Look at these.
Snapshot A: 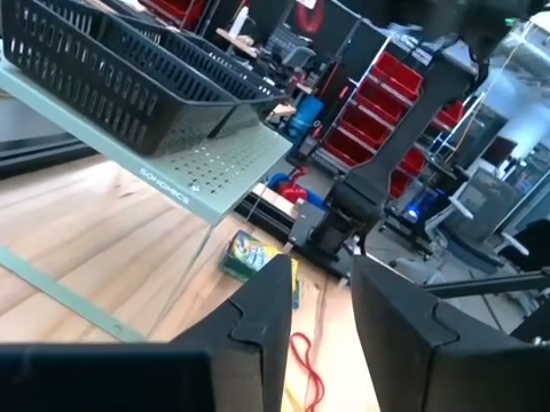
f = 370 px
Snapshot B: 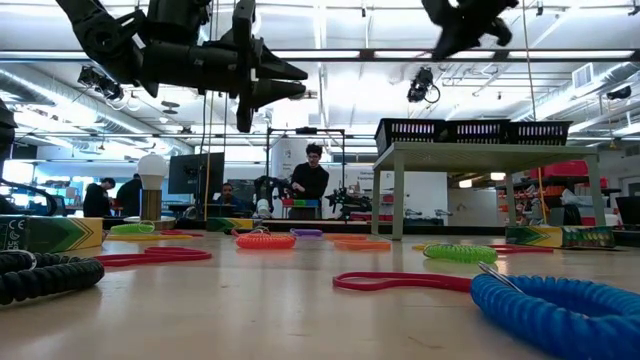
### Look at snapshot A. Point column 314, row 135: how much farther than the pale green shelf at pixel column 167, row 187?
3.51 m

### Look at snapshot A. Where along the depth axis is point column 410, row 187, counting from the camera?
3.84 m

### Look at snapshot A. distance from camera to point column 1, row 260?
0.32 m

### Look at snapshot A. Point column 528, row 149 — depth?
3.97 m

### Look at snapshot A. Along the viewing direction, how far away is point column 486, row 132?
3.88 m

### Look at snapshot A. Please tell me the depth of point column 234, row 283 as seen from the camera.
0.46 m

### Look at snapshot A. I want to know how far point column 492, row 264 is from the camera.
2.88 m

